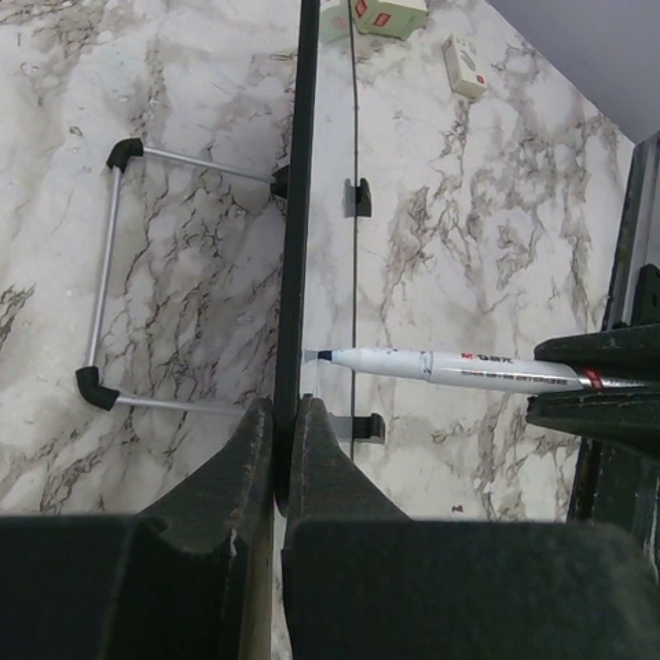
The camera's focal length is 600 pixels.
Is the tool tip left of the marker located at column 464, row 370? Yes.
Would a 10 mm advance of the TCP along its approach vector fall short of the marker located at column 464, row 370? Yes.
